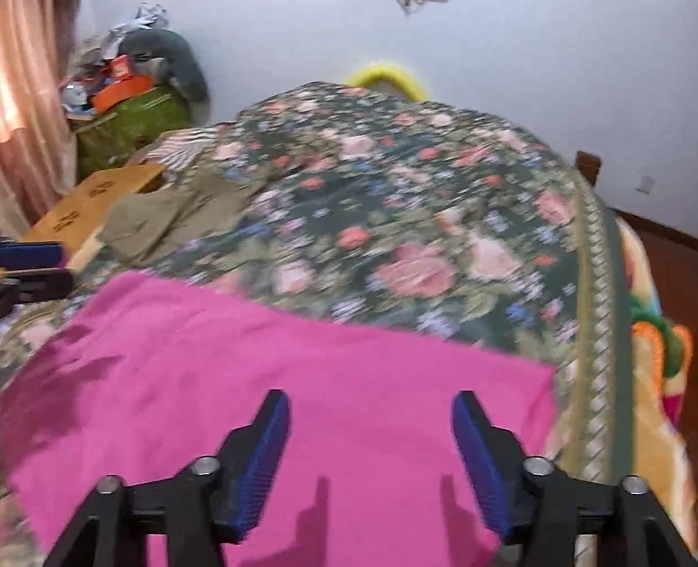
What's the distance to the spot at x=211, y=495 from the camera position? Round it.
6 centimeters
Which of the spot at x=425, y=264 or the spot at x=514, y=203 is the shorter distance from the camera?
The spot at x=425, y=264
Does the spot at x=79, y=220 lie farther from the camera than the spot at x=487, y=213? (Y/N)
Y
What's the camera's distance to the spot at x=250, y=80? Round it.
140 centimeters
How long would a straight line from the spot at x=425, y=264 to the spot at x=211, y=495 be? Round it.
26 centimeters
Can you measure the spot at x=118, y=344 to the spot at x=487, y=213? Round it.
37 centimeters
